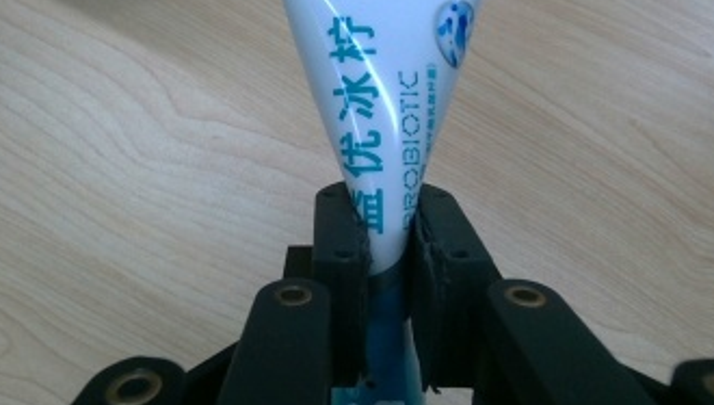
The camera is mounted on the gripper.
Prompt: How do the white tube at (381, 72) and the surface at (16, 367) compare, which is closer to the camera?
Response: the white tube at (381, 72)

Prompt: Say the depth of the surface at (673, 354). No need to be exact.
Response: approx. 208 mm

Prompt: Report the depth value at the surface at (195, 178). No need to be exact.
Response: approx. 205 mm

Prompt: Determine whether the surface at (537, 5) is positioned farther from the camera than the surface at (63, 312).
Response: yes

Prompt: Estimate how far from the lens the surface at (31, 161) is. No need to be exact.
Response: approx. 200 mm

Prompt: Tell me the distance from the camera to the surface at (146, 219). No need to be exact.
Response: approx. 199 mm

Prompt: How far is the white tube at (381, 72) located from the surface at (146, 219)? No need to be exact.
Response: approx. 157 mm

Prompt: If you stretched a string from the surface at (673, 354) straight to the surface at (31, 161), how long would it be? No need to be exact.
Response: approx. 291 mm

